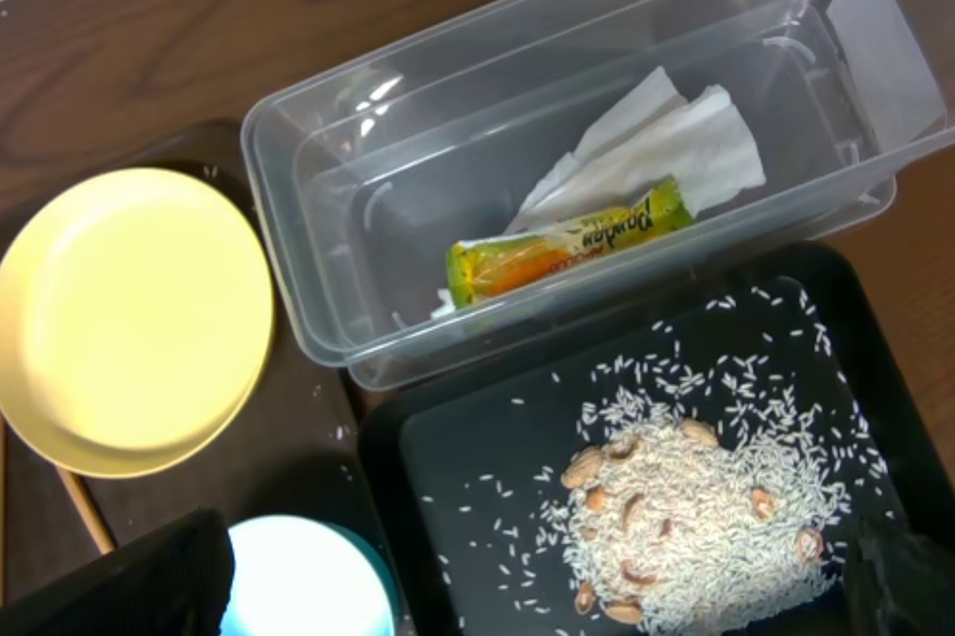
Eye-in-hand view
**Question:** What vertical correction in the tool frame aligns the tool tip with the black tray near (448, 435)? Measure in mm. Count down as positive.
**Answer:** 127

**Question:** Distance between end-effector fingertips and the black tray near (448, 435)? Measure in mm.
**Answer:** 266

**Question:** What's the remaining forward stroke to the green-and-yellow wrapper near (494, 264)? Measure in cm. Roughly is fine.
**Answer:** 24

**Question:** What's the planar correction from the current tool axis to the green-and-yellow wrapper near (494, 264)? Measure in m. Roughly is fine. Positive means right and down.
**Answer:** (-0.02, 0.03)

